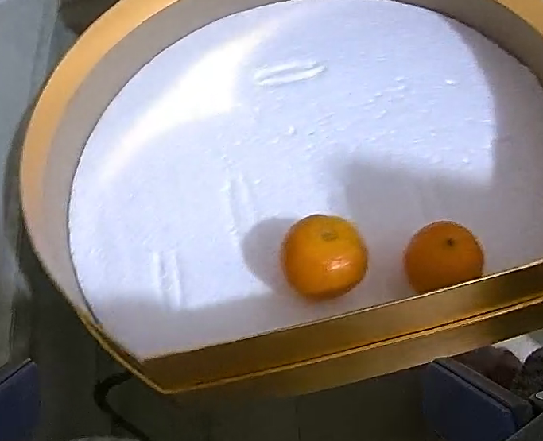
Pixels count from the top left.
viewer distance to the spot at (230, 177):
0.38 m
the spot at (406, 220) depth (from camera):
0.34 m
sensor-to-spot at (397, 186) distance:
0.36 m
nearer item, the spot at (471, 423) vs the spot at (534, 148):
The spot at (471, 423)
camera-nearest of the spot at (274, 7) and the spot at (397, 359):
The spot at (397, 359)
